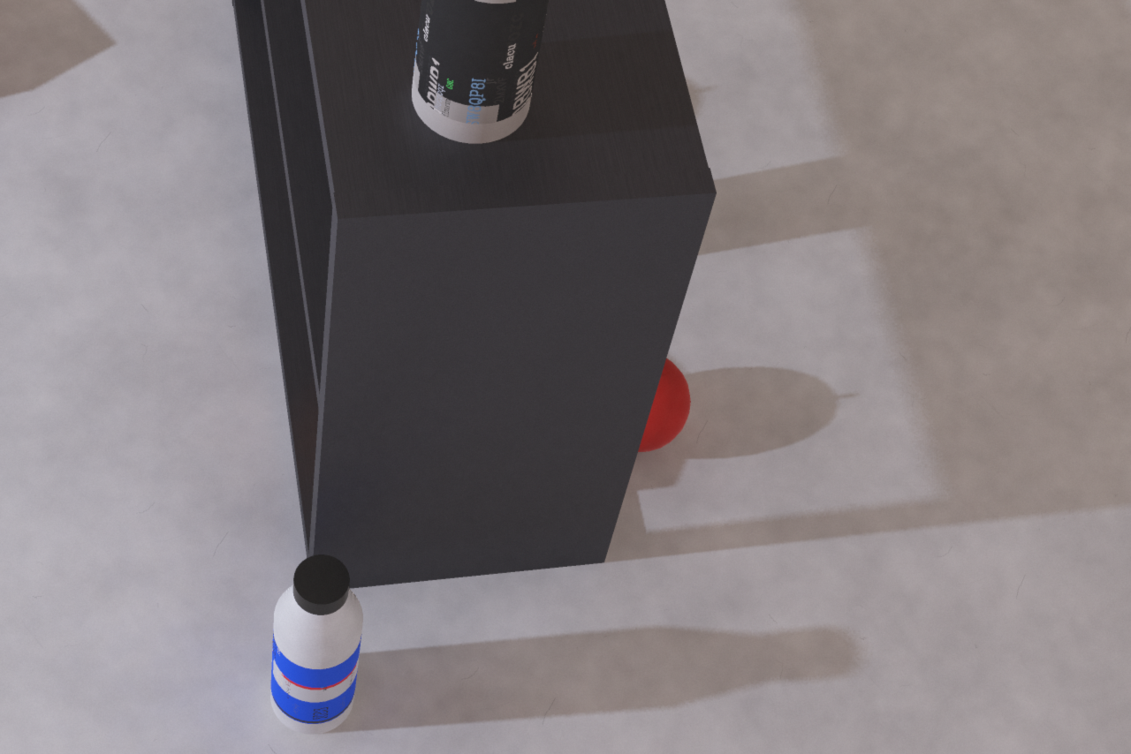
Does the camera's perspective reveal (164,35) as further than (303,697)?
Yes

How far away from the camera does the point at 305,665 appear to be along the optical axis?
1.250 meters

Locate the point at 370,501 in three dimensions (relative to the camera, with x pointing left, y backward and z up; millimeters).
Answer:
(111, -1292, -71)

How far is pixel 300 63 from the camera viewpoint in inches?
52.74

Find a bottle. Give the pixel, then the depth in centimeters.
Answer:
[315,647], 123.6 centimeters

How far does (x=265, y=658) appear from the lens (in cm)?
135.0

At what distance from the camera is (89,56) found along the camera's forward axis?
1.575 meters

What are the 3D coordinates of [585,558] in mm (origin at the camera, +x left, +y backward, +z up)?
(-12, -1403, -112)

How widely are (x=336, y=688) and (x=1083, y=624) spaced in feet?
1.579

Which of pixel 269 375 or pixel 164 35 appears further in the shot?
pixel 164 35

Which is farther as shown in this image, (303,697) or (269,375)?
(269,375)

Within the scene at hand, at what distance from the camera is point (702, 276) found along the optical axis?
5.055ft

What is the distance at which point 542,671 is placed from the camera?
4.489 feet

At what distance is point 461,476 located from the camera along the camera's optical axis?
1.286 m

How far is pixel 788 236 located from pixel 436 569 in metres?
0.368

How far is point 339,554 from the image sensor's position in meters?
1.340

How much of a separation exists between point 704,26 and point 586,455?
1.597 feet

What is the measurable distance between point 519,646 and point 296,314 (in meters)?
0.266
